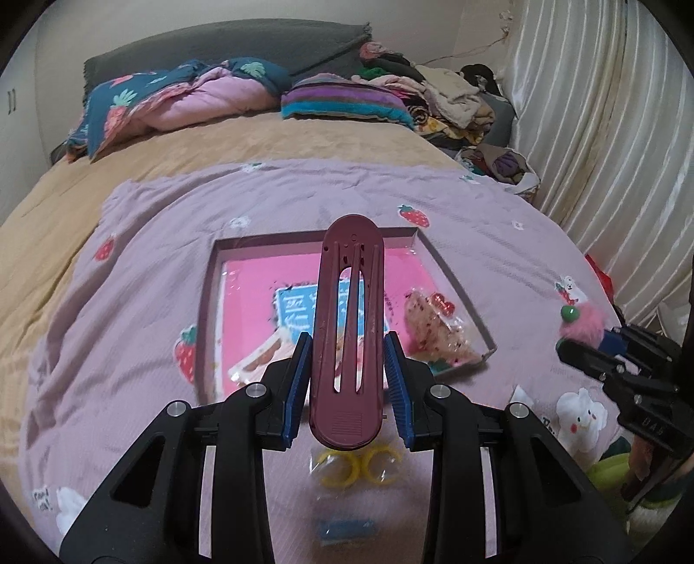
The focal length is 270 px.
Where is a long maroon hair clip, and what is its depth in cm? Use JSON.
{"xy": [349, 313], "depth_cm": 12.2}
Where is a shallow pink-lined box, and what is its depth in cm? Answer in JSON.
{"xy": [208, 295], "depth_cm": 27.8}
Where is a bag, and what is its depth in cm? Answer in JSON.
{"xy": [356, 467], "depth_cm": 18.6}
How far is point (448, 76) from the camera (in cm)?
143.9
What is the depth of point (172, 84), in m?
0.707
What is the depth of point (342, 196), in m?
0.501
